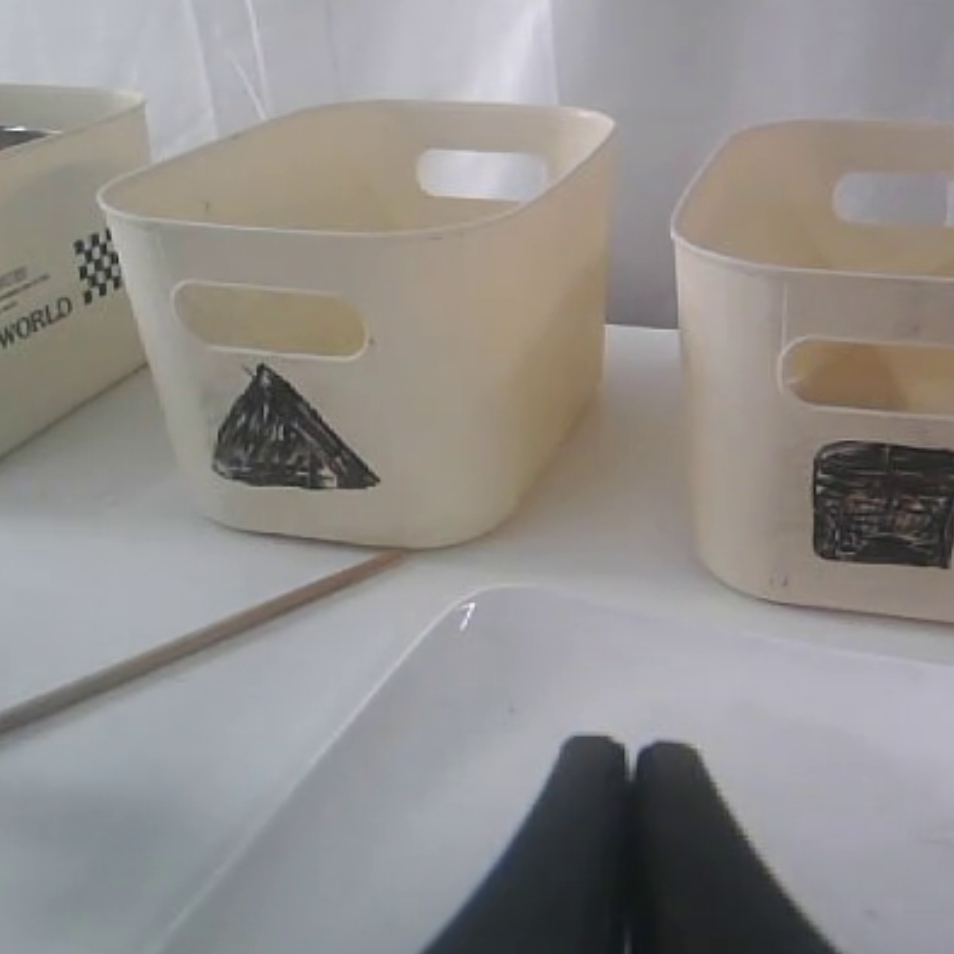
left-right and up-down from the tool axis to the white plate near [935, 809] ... right by 10cm, down by 14cm
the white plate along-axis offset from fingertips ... 21cm
